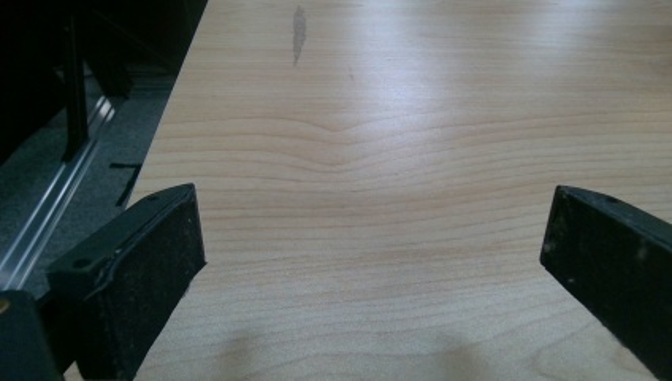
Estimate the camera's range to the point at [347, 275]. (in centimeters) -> ~14.4 centimeters
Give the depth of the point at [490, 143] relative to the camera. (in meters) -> ~0.199 meters
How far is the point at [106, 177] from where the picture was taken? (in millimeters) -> ~1141 millimeters
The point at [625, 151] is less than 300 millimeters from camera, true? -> yes
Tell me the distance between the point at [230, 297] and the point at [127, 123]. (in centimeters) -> ~144.6 centimeters
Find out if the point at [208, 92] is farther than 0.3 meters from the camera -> no
